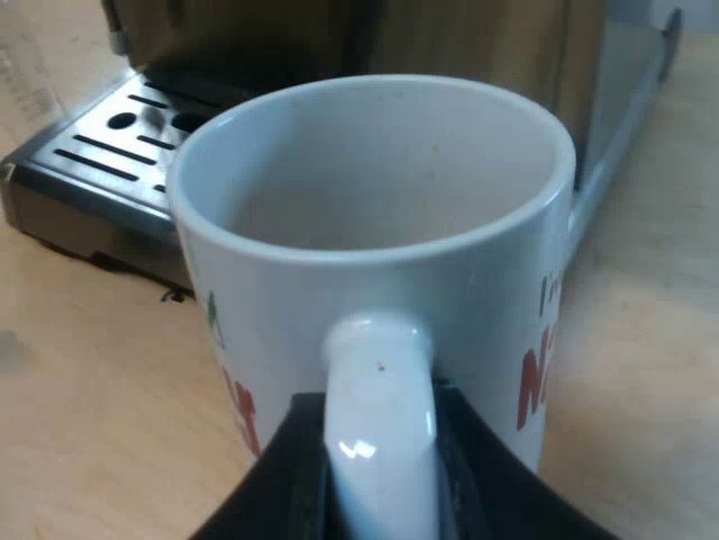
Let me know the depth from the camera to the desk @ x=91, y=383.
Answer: 36.6 cm
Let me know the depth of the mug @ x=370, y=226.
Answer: 18.3 cm
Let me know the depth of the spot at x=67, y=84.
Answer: 57.3 cm
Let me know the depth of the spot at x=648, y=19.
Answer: 38.6 cm
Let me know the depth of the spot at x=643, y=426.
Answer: 32.6 cm
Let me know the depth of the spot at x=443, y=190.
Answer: 17.8 cm
